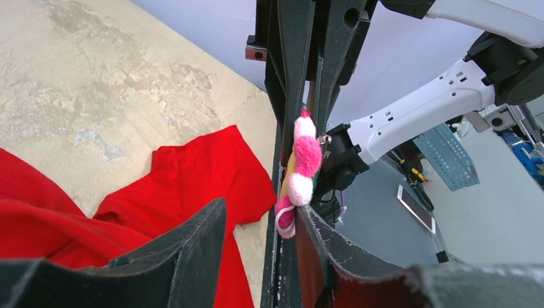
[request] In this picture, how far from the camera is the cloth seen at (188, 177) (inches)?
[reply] 16.4 inches
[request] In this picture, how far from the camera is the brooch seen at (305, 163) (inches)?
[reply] 5.2 inches
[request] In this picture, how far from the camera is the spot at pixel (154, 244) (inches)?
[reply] 3.4 inches
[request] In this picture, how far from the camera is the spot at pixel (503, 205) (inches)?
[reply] 90.5 inches
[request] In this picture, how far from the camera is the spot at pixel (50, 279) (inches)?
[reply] 1.5 inches
